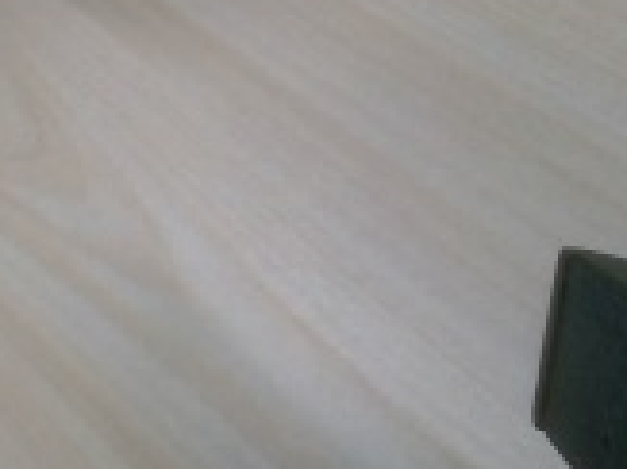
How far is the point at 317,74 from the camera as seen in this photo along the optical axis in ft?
0.582

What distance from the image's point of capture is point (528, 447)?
5.35 inches

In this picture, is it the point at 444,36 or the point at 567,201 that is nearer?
the point at 567,201

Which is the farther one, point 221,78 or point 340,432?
point 221,78

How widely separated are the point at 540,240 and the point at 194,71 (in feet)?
0.257

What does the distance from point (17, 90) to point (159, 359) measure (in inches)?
3.01

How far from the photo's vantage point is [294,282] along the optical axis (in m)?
0.153

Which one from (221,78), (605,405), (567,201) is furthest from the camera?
(221,78)

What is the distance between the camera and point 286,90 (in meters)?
0.176

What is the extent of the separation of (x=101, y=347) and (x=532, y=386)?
0.072 metres

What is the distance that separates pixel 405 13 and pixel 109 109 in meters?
0.066

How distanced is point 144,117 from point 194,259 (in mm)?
37

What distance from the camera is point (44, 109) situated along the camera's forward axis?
7.00 inches

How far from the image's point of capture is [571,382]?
0.324ft

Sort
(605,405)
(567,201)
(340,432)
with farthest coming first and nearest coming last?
(567,201)
(340,432)
(605,405)

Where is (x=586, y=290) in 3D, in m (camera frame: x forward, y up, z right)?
(0.096, -0.006, 0.028)

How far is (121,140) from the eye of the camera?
17.2 cm

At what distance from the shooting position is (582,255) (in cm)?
9.7

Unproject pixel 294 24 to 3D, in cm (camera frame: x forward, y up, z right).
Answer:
(18.5, 4.6, -0.5)

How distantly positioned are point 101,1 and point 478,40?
86 mm

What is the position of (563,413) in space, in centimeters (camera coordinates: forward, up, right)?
(10.0, -2.0, 2.7)

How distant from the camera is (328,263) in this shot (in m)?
0.154

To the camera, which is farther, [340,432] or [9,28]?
[9,28]
